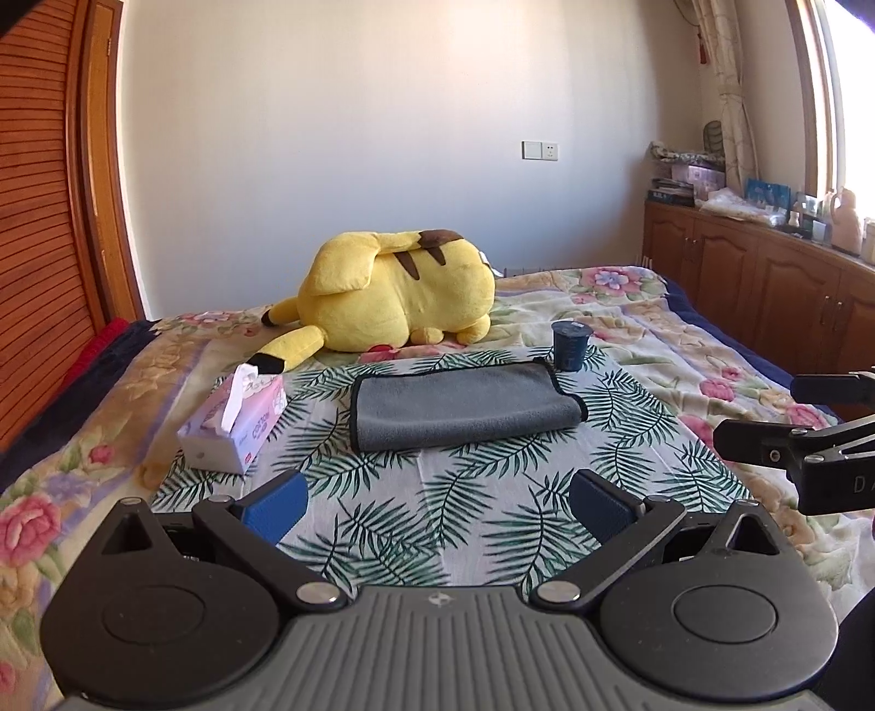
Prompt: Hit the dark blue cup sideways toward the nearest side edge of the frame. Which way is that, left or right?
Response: right

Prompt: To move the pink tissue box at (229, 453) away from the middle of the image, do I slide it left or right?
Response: left

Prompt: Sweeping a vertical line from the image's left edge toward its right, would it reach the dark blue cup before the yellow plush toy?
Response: no

